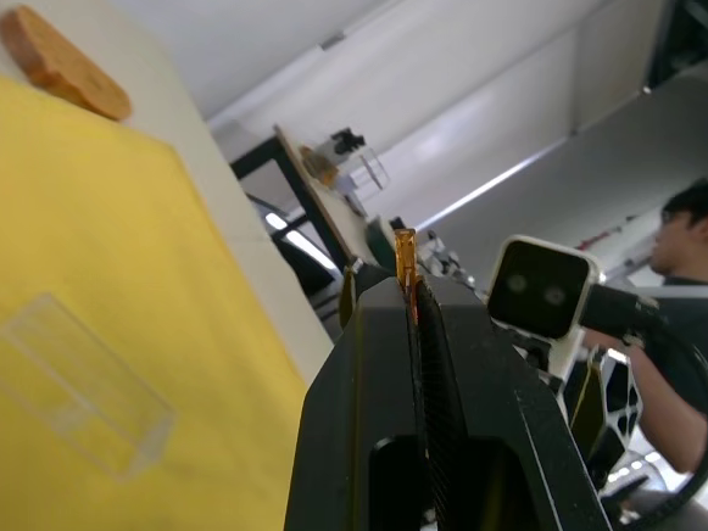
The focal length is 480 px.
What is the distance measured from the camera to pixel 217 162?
2.221 ft

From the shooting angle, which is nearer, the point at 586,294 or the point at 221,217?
the point at 586,294

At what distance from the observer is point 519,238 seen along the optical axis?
0.231 meters

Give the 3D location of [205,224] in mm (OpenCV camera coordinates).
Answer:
(-154, -42, 501)

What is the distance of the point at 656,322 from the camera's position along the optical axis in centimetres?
21.0

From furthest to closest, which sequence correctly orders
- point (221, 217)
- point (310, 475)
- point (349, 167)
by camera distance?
point (349, 167) → point (221, 217) → point (310, 475)

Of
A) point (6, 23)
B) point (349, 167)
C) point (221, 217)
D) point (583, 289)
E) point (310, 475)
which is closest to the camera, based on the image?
point (310, 475)

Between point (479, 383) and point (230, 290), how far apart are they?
1.384ft

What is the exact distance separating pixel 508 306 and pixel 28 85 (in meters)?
0.386

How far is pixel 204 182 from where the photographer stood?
1.947ft

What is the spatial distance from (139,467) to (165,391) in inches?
2.11

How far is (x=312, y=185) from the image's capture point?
1241 millimetres

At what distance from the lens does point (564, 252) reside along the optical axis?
0.216 m

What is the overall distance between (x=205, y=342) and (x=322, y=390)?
31.8cm

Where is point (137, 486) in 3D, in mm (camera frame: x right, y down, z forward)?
(-105, 107, 234)

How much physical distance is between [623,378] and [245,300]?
13.96 inches

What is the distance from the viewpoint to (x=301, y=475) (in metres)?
0.059

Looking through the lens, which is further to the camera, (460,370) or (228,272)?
(228,272)

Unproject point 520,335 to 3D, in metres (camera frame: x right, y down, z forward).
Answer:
(0.076, 0.032, 0.217)

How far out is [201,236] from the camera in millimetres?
474

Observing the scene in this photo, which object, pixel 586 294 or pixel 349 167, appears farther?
pixel 349 167

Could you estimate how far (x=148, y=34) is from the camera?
738 mm

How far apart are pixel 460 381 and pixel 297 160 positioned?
4.004 feet
